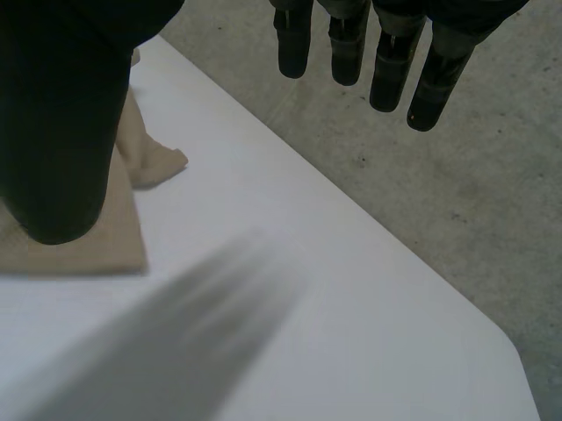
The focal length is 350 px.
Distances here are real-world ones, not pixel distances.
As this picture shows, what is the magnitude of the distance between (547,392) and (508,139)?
1.612ft

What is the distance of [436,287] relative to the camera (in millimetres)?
626

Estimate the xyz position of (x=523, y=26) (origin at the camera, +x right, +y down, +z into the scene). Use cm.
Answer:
(38.4, -28.3, 53.5)

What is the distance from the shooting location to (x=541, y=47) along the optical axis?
533mm

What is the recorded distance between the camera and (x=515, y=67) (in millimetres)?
551

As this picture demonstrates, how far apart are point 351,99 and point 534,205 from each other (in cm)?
37.1

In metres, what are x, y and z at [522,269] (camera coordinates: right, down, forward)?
(0.443, 0.112, 0.620)

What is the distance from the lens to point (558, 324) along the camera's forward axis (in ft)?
2.03

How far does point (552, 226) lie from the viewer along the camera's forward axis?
23.00 inches

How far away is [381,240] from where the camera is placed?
2.069 ft

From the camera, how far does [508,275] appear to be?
632mm

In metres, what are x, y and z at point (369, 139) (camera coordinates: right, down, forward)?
(0.178, -0.134, 0.675)

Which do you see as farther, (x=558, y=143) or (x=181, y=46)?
(x=181, y=46)

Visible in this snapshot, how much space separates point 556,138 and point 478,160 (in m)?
0.11

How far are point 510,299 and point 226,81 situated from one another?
72.4 centimetres

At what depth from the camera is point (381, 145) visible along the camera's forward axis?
0.67 meters

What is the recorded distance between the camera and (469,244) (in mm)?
647

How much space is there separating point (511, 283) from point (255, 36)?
27.39 inches

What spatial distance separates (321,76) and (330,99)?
48 mm
